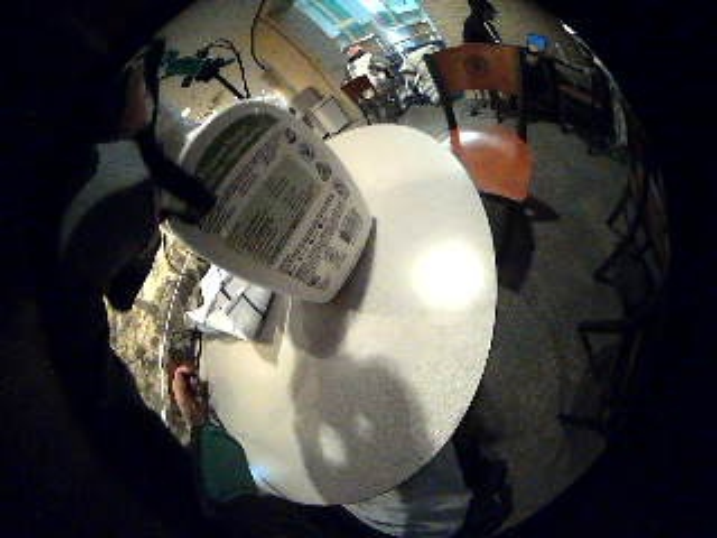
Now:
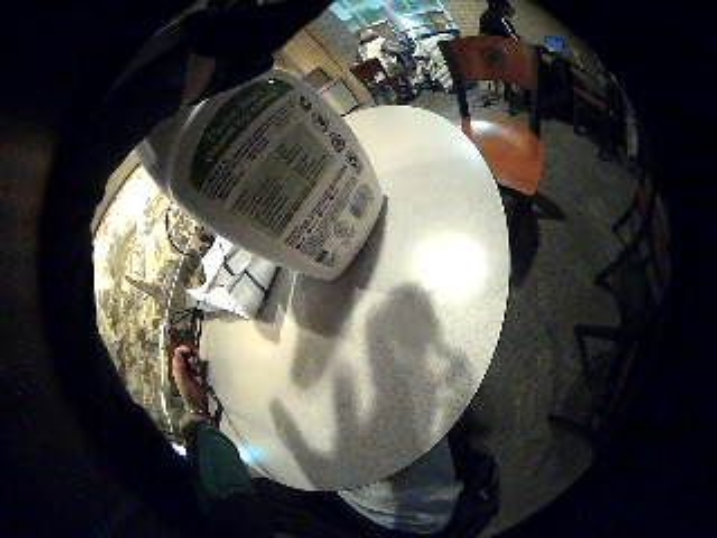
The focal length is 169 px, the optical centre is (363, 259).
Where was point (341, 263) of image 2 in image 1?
[334, 286]
